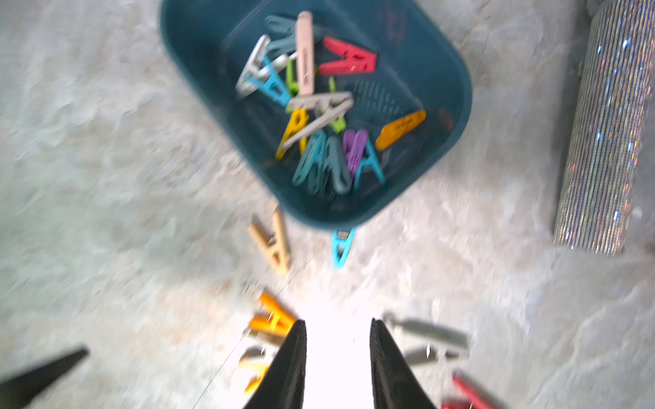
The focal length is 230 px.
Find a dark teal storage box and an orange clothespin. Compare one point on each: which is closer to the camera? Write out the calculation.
Dark teal storage box: at (212, 31), depth ≈ 23.7 cm
Orange clothespin: at (401, 126), depth ≈ 21.1 cm
Comparison: 21.1 < 23.7
Closer to the camera: orange clothespin
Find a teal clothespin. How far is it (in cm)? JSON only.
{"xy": [369, 162], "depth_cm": 21.8}
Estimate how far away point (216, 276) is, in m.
0.241
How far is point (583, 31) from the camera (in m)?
0.211
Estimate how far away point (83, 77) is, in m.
0.260
